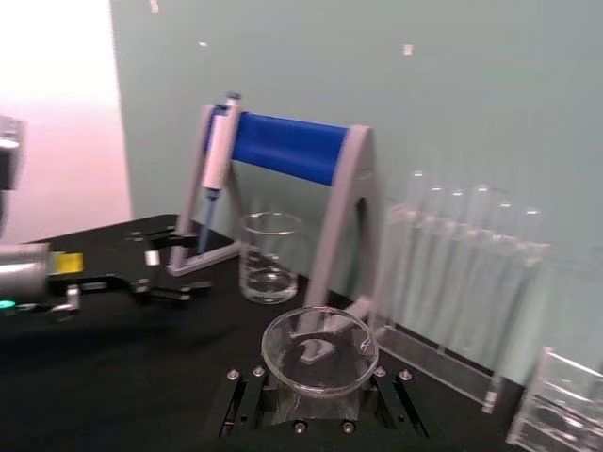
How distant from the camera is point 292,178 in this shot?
0.622 meters

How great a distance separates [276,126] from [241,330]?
0.271 meters

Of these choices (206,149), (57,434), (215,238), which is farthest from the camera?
(215,238)

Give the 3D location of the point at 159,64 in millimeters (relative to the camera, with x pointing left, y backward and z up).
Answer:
(307, -811, 357)

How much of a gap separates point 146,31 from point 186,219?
50.6 cm

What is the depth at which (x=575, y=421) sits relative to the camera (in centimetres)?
37.0

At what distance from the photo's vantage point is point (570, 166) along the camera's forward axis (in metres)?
0.352

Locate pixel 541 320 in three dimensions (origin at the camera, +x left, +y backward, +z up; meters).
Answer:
(-0.265, -0.403, -0.104)

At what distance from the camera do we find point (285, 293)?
0.561m

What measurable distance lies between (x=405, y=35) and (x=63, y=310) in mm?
464

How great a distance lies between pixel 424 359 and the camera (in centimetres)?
45.6

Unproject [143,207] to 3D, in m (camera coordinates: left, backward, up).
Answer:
(0.437, -1.039, 0.053)

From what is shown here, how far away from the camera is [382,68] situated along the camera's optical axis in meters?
0.461

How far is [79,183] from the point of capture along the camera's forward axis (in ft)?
3.215

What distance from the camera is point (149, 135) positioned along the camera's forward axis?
917 mm

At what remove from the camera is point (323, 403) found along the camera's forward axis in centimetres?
13.1

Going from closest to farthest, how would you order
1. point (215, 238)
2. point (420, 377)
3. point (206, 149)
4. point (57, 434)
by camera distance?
point (57, 434) → point (420, 377) → point (206, 149) → point (215, 238)

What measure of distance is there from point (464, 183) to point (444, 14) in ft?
0.607

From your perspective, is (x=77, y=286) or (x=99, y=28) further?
(x=99, y=28)

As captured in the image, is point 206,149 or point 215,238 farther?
point 215,238

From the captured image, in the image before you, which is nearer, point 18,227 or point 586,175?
point 586,175

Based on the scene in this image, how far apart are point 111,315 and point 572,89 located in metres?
0.586

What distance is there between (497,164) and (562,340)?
0.202 meters
